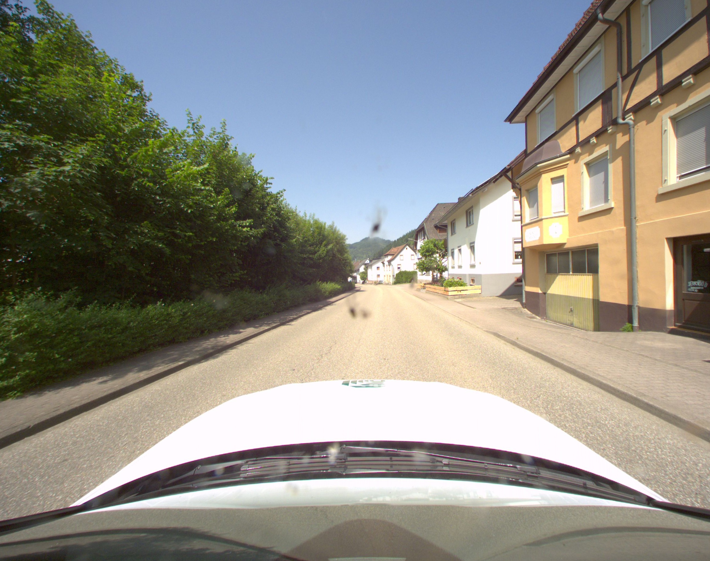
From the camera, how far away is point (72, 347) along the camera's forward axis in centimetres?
467

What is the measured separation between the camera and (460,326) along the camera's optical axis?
8836 millimetres

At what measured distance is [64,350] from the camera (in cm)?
454

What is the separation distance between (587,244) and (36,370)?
13.9 m

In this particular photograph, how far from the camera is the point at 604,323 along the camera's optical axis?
815 centimetres

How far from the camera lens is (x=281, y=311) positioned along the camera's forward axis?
1442cm

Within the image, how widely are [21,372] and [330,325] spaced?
7097 millimetres

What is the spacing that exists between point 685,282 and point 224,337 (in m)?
12.1

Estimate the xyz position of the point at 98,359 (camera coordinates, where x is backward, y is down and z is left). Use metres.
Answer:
(-5.10, 1.53, 5.02)

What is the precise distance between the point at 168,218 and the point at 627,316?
13.7 metres

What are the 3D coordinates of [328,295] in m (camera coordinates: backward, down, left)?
(-25.26, 1.59, 2.96)

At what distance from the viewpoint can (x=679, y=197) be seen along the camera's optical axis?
19.8ft

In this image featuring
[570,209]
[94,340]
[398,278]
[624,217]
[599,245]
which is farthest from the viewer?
[398,278]

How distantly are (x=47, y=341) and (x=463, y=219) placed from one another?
2369 centimetres

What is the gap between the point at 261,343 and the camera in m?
7.65

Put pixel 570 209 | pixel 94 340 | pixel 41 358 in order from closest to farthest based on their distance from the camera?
pixel 41 358
pixel 94 340
pixel 570 209

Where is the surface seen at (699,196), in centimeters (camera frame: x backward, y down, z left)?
(-564, -173, -721)

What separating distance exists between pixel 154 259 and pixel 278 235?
260 inches

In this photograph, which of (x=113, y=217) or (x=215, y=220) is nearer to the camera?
(x=113, y=217)

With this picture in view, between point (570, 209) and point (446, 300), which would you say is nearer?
point (570, 209)

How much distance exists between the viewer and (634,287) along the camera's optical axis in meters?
7.05

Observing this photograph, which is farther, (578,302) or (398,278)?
(398,278)

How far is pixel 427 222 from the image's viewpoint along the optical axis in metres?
39.2
